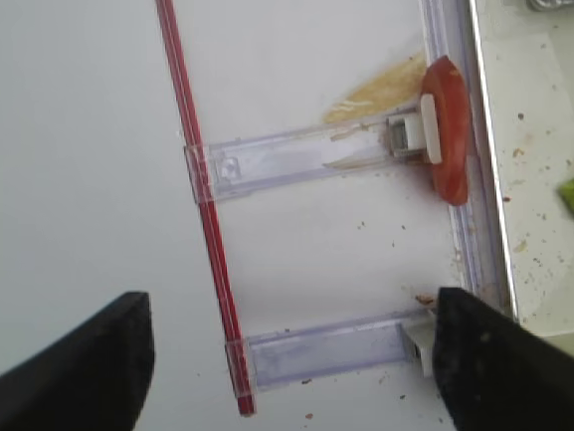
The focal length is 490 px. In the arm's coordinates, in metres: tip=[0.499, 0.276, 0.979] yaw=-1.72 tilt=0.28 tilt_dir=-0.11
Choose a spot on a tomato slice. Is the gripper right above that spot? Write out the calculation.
Tomato slice: at (443, 81)
Where the gripper would land: (292, 224)
Offset right in the image ≈ 0.083 m
Offset up in the image ≈ 0.084 m
Image right, in the arm's axes = (cos(yaw), sin(yaw)) = (cos(-1.72), sin(-1.72)) = (-0.149, -0.989)
Image up, in the arm's axes = (-sin(yaw), cos(yaw)) = (0.989, -0.149)
Move = offset right * image right + offset up * image up = 0.083 * (-0.149, -0.989) + 0.084 * (0.989, -0.149) = (0.071, -0.095) m
Goal = tip + move = (0.499, 0.276) + (0.071, -0.095) = (0.570, 0.181) m
Distance to move = sqrt(0.071^2 + (-0.095)^2) = 0.119 m
Lined up (within 0.02 m)? 0.119 >= 0.02, so no
